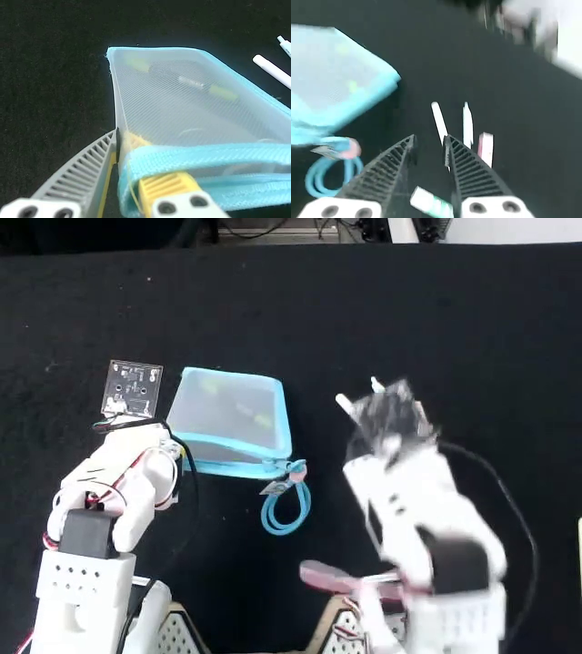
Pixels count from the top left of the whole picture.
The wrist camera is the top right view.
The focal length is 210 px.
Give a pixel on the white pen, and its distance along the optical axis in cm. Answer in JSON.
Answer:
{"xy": [439, 120], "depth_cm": 29.8}

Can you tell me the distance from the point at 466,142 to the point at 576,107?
0.769ft

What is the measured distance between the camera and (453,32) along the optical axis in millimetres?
379

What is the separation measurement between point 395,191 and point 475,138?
228 millimetres

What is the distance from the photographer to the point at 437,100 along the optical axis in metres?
0.314

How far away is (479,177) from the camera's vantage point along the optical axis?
0.093 metres

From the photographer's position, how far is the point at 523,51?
40.3 cm

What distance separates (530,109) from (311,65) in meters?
0.343

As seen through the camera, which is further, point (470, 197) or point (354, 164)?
point (354, 164)

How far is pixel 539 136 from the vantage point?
1.083 ft

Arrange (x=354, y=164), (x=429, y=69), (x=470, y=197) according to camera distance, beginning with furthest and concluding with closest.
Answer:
1. (x=429, y=69)
2. (x=354, y=164)
3. (x=470, y=197)

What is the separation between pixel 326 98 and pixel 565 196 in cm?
35.7

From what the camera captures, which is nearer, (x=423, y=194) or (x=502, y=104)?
(x=423, y=194)

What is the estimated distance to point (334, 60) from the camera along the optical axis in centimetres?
29.0

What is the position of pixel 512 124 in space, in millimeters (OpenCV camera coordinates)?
(124, 28, 328)

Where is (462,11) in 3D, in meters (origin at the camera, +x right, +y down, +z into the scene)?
(0.056, -0.189, 0.409)

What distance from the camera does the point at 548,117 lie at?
1.150 ft

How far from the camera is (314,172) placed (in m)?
0.241
